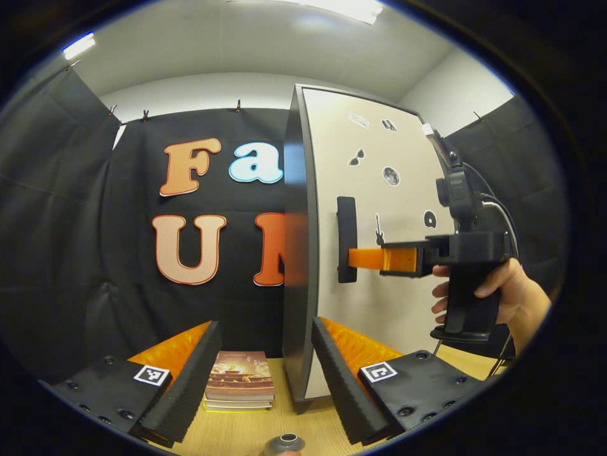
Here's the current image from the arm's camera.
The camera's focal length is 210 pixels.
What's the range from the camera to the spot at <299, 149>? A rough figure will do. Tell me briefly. 41 cm, roughly.
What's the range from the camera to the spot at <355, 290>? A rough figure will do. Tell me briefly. 34 cm, roughly.
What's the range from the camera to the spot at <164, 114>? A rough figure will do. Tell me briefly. 86 cm, roughly.
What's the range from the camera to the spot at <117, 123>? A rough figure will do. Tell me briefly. 63 cm, roughly.
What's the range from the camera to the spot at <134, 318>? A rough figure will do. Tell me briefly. 56 cm, roughly.
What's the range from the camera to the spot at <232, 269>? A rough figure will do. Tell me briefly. 68 cm, roughly.
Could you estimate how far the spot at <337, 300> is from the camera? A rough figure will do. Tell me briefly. About 33 cm from the camera.
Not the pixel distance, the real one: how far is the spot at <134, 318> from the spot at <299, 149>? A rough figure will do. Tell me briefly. Around 97 cm.
